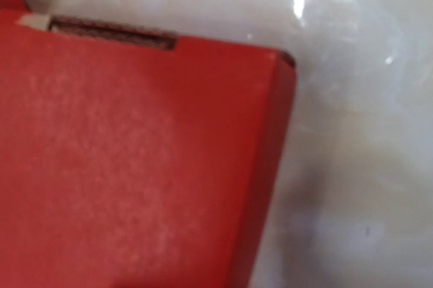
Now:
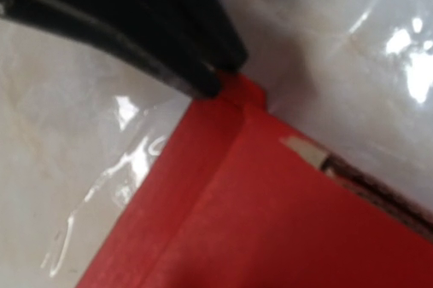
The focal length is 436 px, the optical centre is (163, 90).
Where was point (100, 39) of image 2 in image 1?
out of view
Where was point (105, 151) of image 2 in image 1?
out of view
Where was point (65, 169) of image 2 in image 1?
out of view
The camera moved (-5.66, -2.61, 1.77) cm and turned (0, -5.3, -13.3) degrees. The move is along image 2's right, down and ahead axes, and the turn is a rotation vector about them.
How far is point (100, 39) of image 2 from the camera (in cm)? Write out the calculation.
Same point in image 1: out of view, so can't triangulate
Depth ~ 12.0 cm
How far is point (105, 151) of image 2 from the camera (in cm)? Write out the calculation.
Same point in image 1: out of view, so can't triangulate
Depth ~ 14.9 cm
